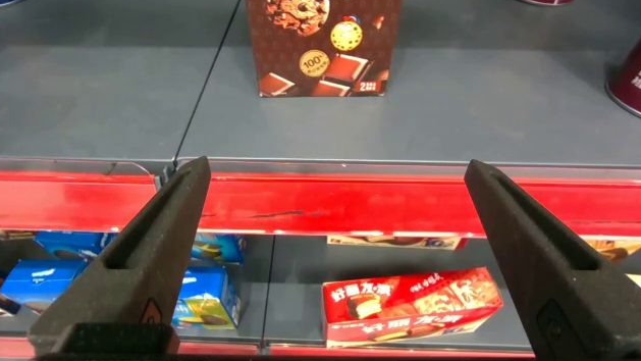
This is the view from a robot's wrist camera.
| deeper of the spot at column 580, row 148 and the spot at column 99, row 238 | spot at column 99, row 238 |
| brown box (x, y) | column 323, row 42 |
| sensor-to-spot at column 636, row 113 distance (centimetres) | 23 |
